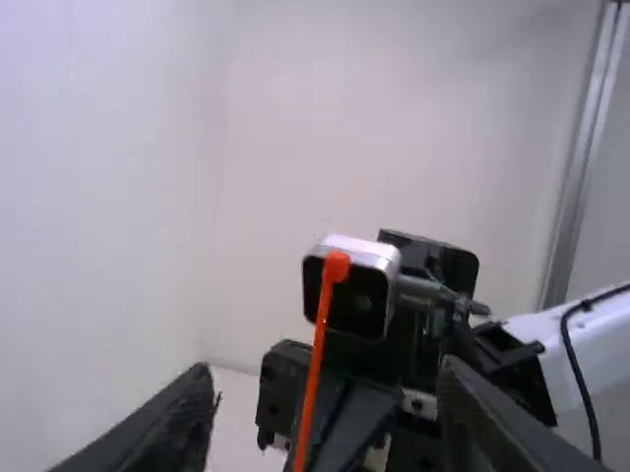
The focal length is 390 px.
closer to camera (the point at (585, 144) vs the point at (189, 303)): The point at (585, 144)
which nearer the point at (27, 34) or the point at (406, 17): The point at (27, 34)
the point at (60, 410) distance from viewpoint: 56 cm
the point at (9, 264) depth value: 46 cm
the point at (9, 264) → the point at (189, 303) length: 46 cm
